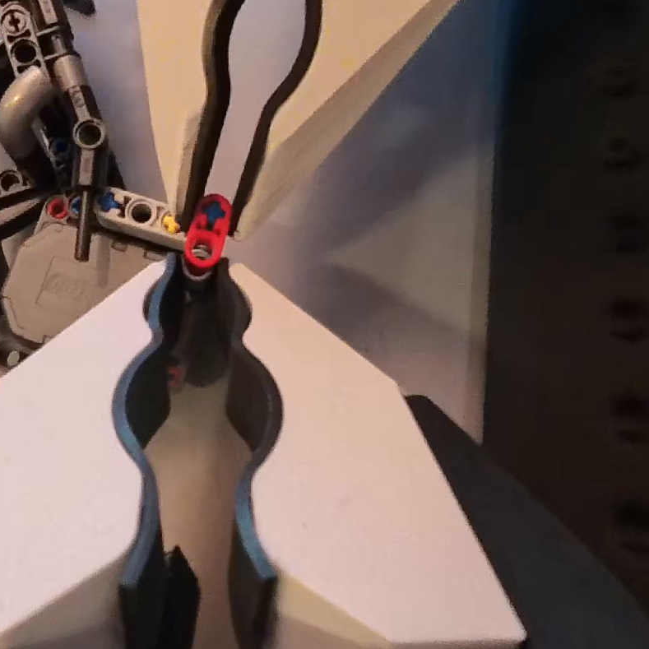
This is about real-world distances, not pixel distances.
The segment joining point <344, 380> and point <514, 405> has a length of 6.9 centimetres.
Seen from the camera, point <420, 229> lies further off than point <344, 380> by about 9.1 centimetres.
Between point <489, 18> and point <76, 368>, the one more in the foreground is point <76, 368>.
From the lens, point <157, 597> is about 7.6 centimetres away.
